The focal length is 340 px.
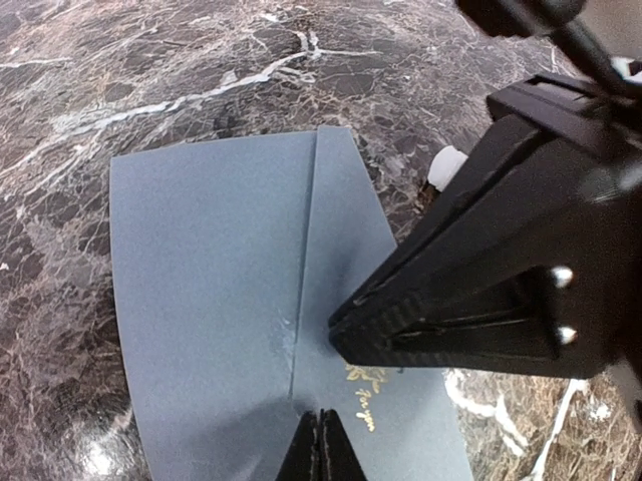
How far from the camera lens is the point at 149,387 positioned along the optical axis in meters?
0.10

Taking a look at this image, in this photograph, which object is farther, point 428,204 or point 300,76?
point 300,76

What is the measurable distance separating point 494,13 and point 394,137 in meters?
0.13

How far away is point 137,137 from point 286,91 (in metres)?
0.08

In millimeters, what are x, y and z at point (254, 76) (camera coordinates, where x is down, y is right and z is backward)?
(-87, -31, -166)

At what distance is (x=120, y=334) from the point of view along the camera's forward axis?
102 mm

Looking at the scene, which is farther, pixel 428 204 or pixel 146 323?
pixel 428 204

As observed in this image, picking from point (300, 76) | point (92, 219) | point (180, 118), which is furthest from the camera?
point (300, 76)

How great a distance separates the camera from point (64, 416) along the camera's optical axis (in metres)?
0.09

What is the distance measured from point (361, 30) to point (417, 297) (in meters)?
0.21

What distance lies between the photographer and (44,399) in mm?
86

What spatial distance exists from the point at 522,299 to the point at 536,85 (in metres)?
0.07

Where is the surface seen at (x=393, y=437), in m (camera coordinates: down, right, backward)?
(0.066, 0.028, -0.102)

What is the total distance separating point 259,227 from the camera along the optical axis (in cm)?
12.6

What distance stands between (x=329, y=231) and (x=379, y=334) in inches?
2.11

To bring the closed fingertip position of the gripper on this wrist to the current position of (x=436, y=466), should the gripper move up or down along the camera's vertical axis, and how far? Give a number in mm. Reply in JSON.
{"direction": "down", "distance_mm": 27}

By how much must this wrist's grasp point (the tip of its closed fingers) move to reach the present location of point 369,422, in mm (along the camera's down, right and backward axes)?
(6, 17, -10)

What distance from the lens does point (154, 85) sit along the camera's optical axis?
0.15m

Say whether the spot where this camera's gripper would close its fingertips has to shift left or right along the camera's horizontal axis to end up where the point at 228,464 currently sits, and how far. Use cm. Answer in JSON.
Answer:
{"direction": "left", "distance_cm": 2.9}

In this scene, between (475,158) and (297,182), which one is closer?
(475,158)

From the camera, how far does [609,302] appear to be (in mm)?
54

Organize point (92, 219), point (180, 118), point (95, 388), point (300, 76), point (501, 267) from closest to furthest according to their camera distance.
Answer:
point (501, 267), point (95, 388), point (92, 219), point (180, 118), point (300, 76)

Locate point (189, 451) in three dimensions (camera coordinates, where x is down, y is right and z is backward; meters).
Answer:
(0.066, -0.039, -0.090)

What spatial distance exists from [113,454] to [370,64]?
0.762ft

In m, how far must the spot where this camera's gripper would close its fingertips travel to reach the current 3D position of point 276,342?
0.03

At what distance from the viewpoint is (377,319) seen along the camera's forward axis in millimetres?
84

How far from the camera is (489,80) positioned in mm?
220
